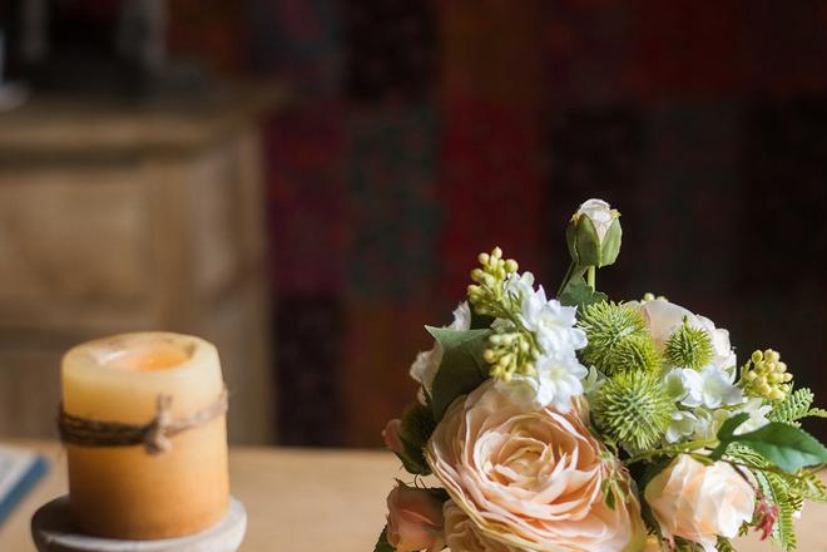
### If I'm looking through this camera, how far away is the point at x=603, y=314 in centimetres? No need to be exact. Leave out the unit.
110

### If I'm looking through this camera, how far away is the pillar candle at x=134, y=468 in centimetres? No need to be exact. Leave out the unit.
98

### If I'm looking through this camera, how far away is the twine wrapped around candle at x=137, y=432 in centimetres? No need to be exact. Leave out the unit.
97

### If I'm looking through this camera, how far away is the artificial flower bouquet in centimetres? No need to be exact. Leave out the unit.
108

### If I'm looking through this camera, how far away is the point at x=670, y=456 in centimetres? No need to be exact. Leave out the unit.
109

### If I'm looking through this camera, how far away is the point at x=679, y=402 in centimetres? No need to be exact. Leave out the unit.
108

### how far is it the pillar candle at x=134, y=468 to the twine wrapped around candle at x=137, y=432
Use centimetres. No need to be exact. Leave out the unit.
2

